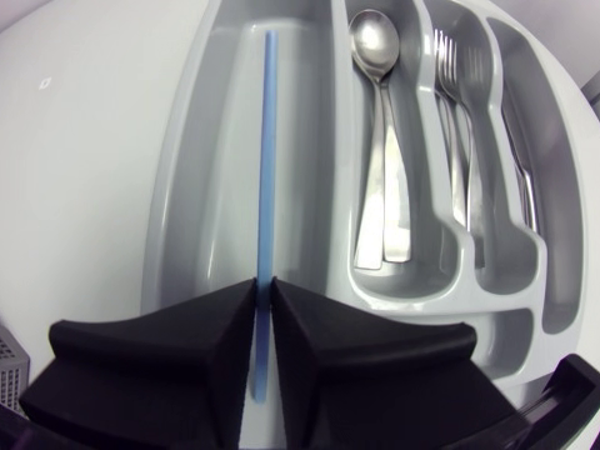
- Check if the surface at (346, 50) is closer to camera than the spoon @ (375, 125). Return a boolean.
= True
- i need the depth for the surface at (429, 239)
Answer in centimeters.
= 15.0
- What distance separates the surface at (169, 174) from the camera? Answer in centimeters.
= 12.1
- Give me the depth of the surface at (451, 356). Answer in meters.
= 0.044
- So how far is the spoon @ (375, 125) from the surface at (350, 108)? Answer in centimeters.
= 5.6
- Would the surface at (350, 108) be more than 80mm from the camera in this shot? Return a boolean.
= True
